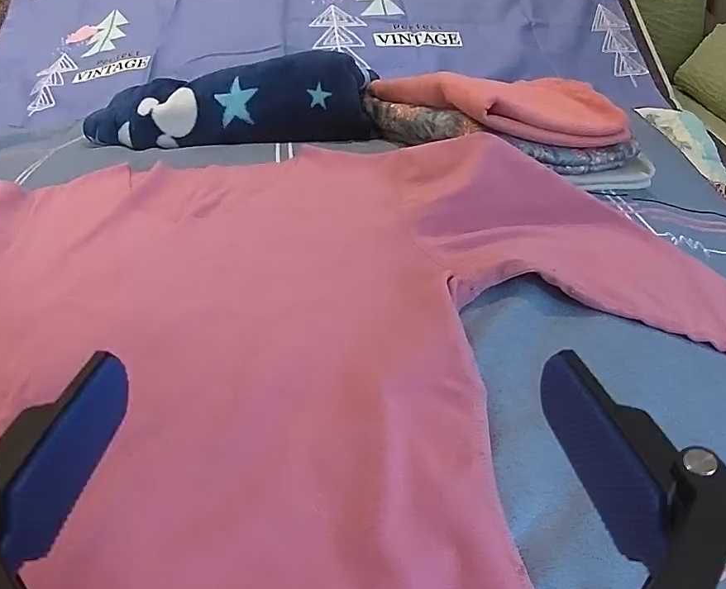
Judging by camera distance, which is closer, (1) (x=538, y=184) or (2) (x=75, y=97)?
(1) (x=538, y=184)

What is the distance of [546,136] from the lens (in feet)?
1.341

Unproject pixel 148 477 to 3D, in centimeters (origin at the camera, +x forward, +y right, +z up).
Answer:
(22.0, -10.1, -9.2)

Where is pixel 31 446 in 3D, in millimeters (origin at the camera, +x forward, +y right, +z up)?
(71, -55, -29)

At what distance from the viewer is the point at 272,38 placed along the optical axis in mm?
818

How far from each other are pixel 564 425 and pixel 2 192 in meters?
0.493

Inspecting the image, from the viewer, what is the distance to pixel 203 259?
1.143ft

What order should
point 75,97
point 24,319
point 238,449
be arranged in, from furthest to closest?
point 75,97, point 24,319, point 238,449

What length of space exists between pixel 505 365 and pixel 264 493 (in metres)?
0.149

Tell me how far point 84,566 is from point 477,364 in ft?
0.749

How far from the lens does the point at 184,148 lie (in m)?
0.522

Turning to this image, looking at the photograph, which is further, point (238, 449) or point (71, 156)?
point (71, 156)

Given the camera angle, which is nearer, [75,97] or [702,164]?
[702,164]

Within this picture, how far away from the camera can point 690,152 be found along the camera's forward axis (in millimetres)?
633

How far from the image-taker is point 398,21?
866mm

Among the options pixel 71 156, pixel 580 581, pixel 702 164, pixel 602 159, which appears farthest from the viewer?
pixel 702 164

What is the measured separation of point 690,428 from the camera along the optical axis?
0.788ft

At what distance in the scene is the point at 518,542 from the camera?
0.202 meters

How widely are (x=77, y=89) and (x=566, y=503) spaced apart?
38.21 inches

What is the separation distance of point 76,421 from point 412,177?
14.32 inches

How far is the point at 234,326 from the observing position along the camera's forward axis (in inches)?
11.80

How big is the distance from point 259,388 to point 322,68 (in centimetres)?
38.6

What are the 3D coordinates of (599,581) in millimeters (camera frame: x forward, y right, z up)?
(182, 105, -132)
